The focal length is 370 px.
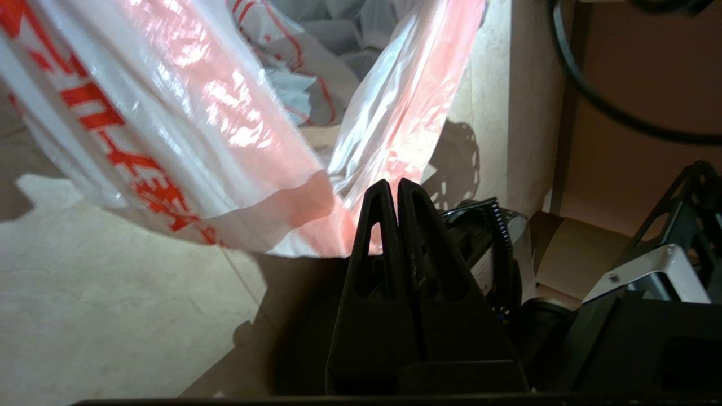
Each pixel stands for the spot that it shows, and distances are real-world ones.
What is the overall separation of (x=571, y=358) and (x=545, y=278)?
86.8 centimetres

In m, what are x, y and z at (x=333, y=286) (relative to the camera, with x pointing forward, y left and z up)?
(0.619, 0.047, -0.132)

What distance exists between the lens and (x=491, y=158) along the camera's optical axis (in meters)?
0.906

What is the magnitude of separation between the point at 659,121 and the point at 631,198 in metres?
0.248

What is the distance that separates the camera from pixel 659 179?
40.49 inches

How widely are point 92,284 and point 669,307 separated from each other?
1.905ft

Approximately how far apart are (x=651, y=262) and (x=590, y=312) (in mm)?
88

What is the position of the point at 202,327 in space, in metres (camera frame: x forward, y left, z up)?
(0.497, 0.216, -0.163)

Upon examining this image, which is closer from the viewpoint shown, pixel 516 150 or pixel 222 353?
pixel 222 353

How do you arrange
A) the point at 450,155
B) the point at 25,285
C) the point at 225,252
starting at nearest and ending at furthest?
1. the point at 25,285
2. the point at 225,252
3. the point at 450,155

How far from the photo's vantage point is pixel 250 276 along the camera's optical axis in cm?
52.7

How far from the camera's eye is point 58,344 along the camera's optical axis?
38.8cm

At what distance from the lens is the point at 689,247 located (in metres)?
0.448

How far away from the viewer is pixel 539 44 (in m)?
0.930

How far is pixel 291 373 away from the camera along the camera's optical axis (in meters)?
0.566

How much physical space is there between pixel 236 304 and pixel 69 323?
0.192 m

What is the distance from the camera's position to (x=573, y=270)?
114.5 centimetres

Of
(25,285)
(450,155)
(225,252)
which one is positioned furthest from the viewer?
(450,155)

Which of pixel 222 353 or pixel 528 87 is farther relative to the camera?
pixel 528 87

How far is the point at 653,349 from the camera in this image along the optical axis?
0.321 metres

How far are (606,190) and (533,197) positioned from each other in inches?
8.84

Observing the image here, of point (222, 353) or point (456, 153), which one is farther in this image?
point (456, 153)

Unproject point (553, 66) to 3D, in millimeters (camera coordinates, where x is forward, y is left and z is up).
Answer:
(1016, -539, 397)
